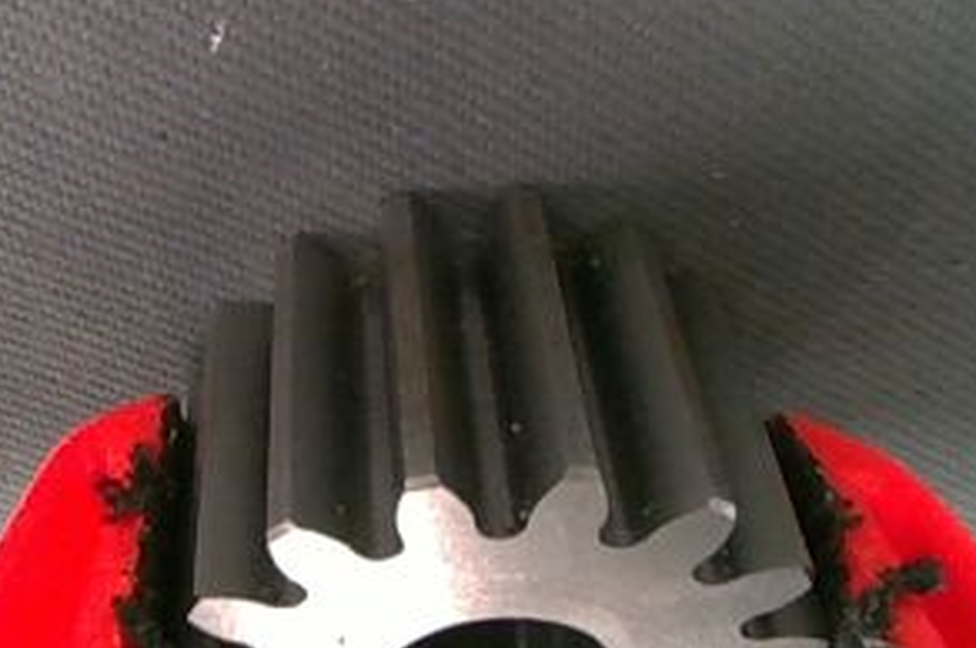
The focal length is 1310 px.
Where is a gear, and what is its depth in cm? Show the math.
Location: (533, 586)
Opposite edges: (198, 507), (792, 526)
Apparent span = sqrt((792 - 198)^2 + (526 - 507)^2) = 594 px
Actual span: about 3.6 cm
Depth = focal length * actual span / apparent span = 1310 * 3.6 / 594 = 7.9 cm
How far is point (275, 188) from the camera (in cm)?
8.7
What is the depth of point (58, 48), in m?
0.080
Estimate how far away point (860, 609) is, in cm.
7.6
